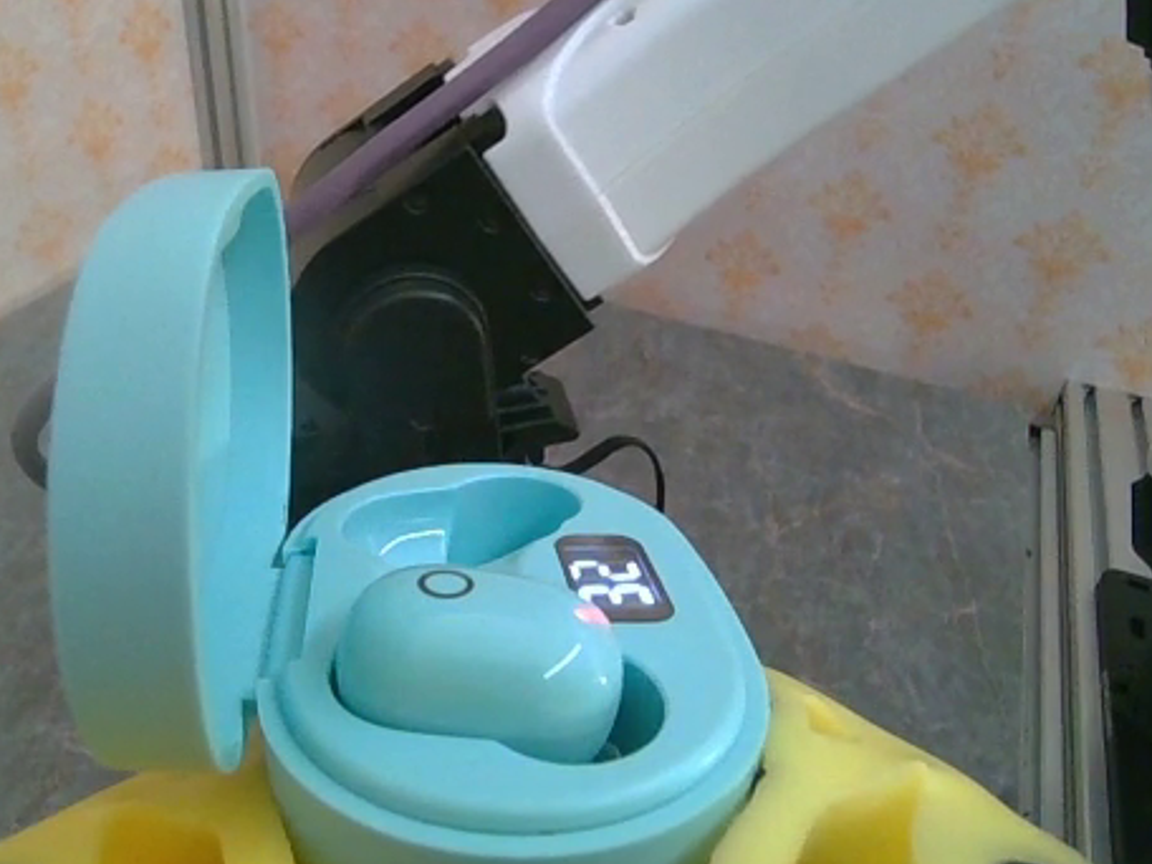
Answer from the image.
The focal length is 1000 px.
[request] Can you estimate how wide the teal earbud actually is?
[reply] around 1.3 cm
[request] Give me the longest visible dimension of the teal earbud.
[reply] around 2.2 cm
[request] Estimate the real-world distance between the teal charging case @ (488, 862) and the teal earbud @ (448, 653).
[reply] around 1.5 cm
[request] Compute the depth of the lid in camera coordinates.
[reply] around 6.4 cm
